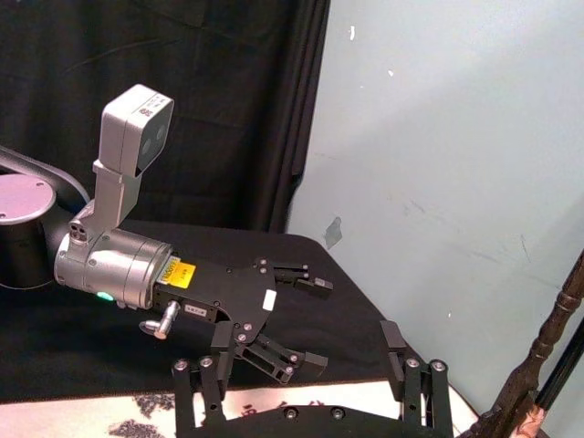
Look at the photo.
pixel (x=536, y=81) observed depth - 15 inches.
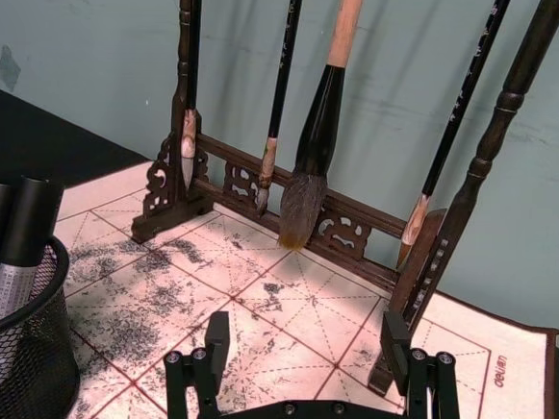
pixel (x=450, y=417) observed depth - 5 inches.
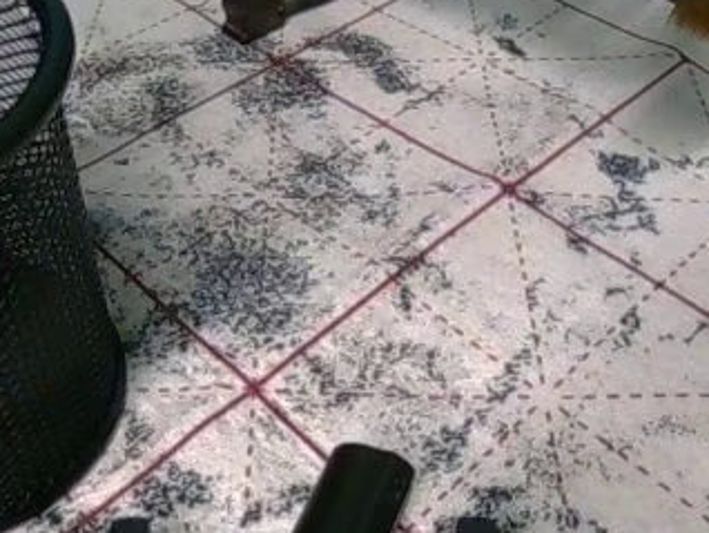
pixel (x=462, y=333) observed depth - 9 inches.
